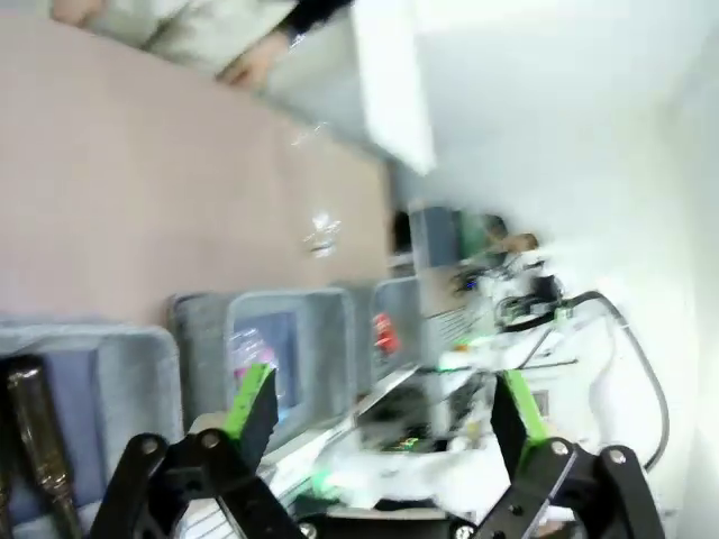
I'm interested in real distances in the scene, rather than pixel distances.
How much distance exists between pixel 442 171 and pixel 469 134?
43.9cm

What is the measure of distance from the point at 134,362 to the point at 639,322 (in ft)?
11.009

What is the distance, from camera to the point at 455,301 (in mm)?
2514

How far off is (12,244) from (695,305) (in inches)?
139.79

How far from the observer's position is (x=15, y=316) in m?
0.283

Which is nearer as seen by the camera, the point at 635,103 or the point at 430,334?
the point at 430,334

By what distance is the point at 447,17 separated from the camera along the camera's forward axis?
67.28 inches

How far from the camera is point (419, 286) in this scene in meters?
1.003

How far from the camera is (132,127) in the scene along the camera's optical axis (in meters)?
0.423

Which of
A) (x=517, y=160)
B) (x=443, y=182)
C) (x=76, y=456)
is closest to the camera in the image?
(x=76, y=456)

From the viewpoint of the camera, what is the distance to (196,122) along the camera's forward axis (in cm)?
52.2

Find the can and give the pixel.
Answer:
(383,334)

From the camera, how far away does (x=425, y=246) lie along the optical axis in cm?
199.8

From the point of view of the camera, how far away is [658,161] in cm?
253.3

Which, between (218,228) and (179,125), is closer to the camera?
(179,125)

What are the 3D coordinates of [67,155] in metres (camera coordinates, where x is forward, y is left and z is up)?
(0.344, 0.311, 0.128)

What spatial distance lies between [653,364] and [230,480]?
3497 mm

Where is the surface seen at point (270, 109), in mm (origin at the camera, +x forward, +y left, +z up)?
(682, 161, 299)
